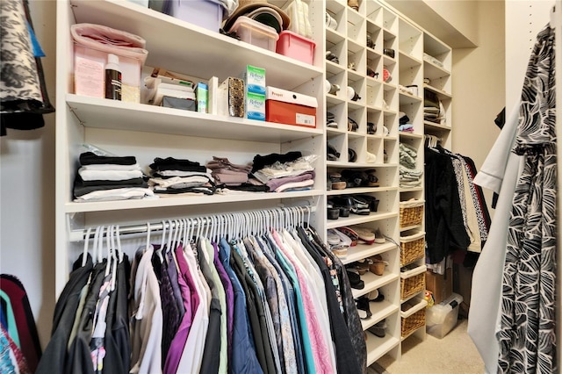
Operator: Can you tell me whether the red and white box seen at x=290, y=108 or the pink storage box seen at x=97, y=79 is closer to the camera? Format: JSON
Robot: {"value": "pink storage box"}
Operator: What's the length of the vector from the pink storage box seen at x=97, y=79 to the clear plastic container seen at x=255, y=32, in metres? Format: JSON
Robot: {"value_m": 0.640}
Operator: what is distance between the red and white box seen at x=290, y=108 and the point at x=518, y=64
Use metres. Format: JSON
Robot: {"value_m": 0.825}
